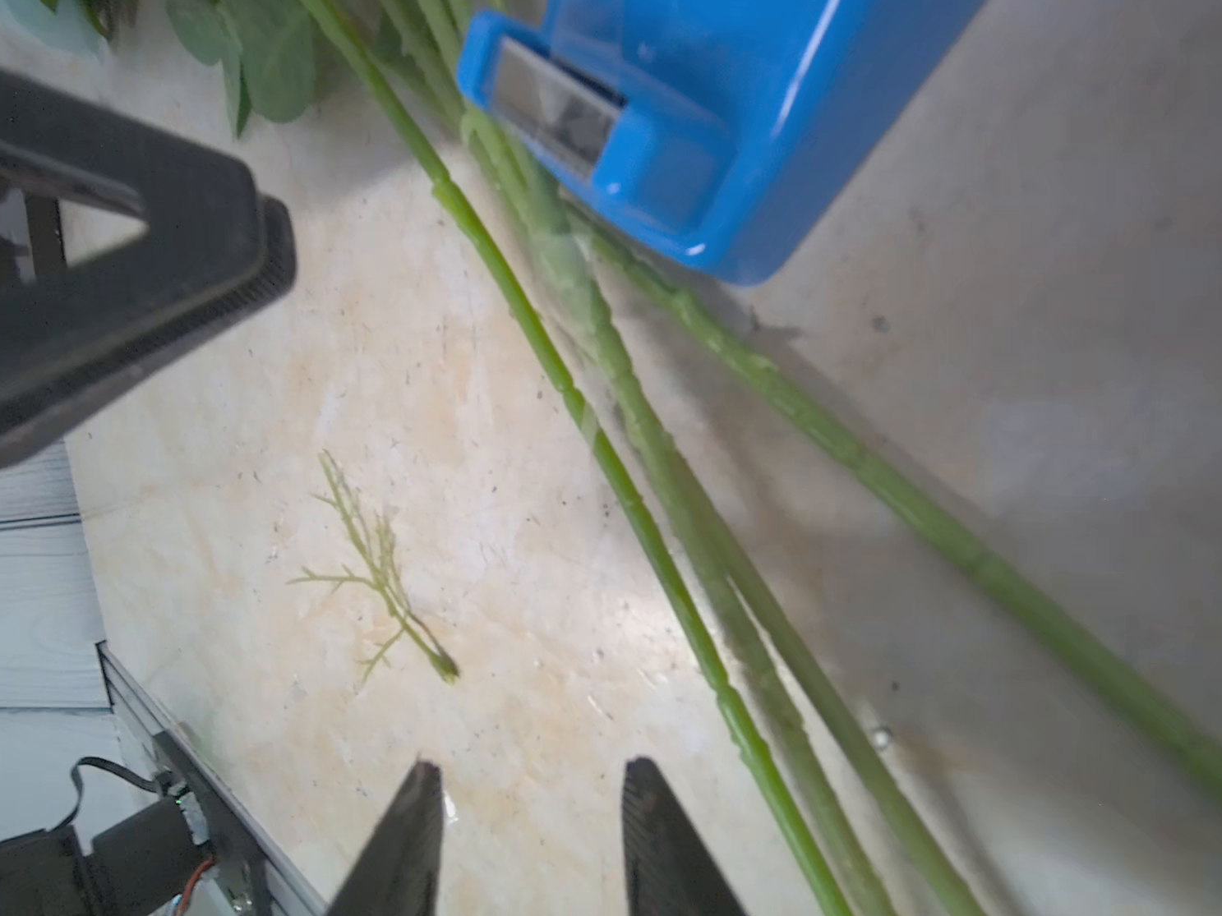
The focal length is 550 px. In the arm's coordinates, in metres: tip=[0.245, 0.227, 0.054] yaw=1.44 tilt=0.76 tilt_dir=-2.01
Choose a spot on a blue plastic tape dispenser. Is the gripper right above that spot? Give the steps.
Blue plastic tape dispenser: at (740, 86)
Where the gripper would land: (667, 643)
Gap right in the picture ≈ 0.021 m
Gap up in the picture ≈ 0.096 m
Picture right, in the arm's axes = (cos(yaw), sin(yaw)) = (cos(1.44), sin(1.44)) = (0.130, 0.991)
Picture up, in the arm's axes = (-sin(yaw), cos(yaw)) = (-0.991, 0.130)
Move = gap right * picture right + gap up * picture up = 0.021 * (0.130, 0.991) + 0.096 * (-0.991, 0.130) = (-0.092, 0.033) m
Goal = tip + move = (0.245, 0.227) + (-0.092, 0.033) = (0.153, 0.260) m
Length of the move = sqrt((-0.092)^2 + 0.033^2) = 0.098 m
Lined up (within 0.02 m)? 0.098 >= 0.02, so no
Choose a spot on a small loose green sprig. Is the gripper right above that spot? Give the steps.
Small loose green sprig: at (379, 563)
Where the gripper would land: (667, 643)
Gap right in the picture ≈ -0.116 m
Gap up in the picture ≈ -0.020 m, ignoring height (the point only appears above the landing spot because of the viewpoint)
Picture right, in the arm's axes = (cos(yaw), sin(yaw)) = (cos(1.44), sin(1.44)) = (0.130, 0.991)
Picture up, in the arm's axes = (-sin(yaw), cos(yaw)) = (-0.991, 0.130)
Move = gap right * picture right + gap up * picture up = -0.116 * (0.130, 0.991) + (-0.020) * (-0.991, 0.130) = (0.005, -0.118) m
Goal = tip + move = (0.245, 0.227) + (0.005, -0.118) = (0.250, 0.109) m
Length of the move = sqrt(0.005^2 + (-0.118)^2) = 0.118 m
Lined up (within 0.02 m)? 0.118 >= 0.02, so no
